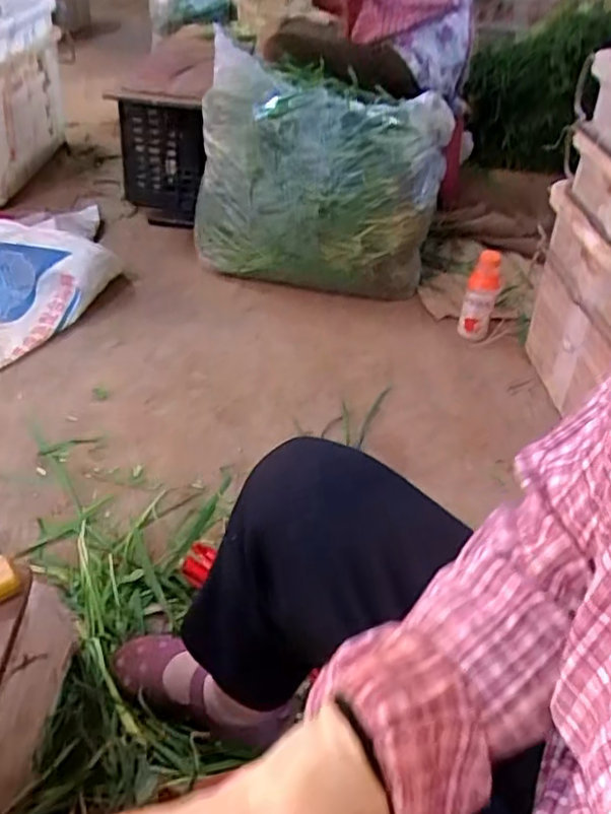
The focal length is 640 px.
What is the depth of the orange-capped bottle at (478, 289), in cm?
137.2
